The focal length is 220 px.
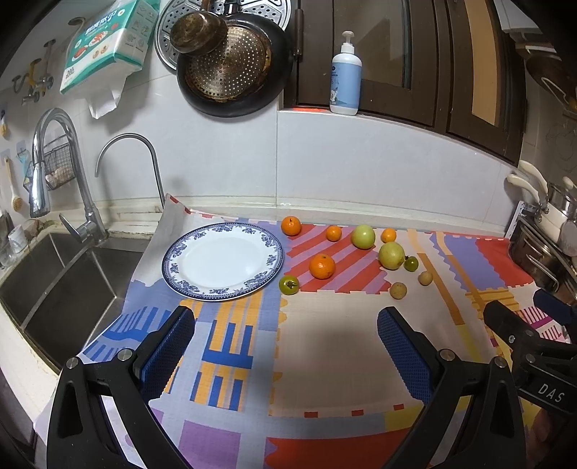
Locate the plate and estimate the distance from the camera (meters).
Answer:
[234, 263], 0.382 meters

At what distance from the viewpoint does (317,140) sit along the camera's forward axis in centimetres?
40.0

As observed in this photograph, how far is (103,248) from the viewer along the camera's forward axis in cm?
44.0

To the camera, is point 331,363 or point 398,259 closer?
point 331,363

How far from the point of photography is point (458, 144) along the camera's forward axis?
1.160ft

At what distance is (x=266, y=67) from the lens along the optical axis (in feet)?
0.943

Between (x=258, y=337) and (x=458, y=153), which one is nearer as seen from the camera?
(x=258, y=337)

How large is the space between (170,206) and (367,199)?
42.2 cm

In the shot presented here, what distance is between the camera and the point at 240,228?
1.520 feet

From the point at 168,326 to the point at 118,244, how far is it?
21.04 inches

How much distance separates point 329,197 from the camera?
47.0 centimetres

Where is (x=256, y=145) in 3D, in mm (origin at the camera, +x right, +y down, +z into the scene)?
(-59, -202, 414)

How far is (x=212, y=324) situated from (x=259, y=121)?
14.49 inches

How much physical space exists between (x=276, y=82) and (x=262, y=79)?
0.028m

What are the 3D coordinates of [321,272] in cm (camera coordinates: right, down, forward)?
(5.6, 4.2, 34.5)

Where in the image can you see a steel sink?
[68, 281]

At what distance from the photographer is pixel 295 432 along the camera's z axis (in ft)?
0.542

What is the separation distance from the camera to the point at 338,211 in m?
0.472

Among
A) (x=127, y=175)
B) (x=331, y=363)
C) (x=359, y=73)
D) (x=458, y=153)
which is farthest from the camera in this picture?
(x=127, y=175)
